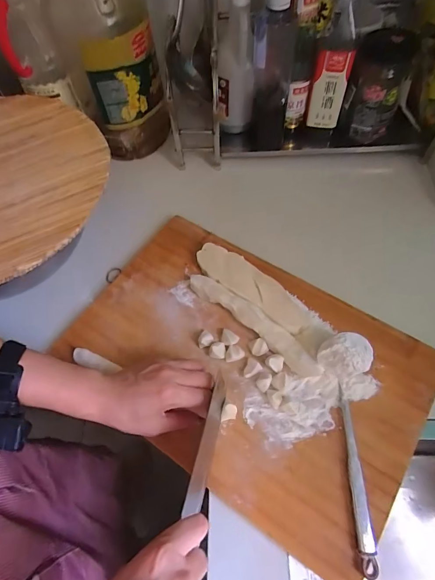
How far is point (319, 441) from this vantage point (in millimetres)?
410

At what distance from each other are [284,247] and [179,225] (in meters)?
0.357

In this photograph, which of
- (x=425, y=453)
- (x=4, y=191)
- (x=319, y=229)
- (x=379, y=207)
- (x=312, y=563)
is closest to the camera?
(x=312, y=563)

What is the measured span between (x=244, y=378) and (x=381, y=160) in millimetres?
498

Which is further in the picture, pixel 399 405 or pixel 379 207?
pixel 379 207

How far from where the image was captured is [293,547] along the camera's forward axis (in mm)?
364

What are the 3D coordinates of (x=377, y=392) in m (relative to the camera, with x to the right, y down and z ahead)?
(0.207, 0.132, 0.430)

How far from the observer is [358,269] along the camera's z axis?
79.4 cm

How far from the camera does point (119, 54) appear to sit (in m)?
0.498

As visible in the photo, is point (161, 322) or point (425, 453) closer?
point (161, 322)

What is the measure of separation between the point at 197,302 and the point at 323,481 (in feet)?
0.920

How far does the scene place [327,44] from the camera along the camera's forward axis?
1.756ft

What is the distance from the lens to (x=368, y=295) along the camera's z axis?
79.7 centimetres

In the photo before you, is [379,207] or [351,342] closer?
[351,342]

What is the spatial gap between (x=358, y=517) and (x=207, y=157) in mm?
603

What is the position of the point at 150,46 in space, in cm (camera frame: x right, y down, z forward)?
(-10.7, -38.6, 52.9)

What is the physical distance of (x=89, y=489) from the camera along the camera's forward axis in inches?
22.26

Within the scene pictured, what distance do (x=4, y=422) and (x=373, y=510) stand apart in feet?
1.346

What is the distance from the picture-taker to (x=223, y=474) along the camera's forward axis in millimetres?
398

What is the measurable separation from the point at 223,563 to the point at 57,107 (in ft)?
2.304

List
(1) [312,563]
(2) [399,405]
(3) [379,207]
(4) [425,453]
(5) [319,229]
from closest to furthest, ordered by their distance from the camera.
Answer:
1. (1) [312,563]
2. (2) [399,405]
3. (4) [425,453]
4. (3) [379,207]
5. (5) [319,229]

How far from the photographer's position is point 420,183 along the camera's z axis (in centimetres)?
64.5

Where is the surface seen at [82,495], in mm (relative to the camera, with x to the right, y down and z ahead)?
(-220, 334, 542)
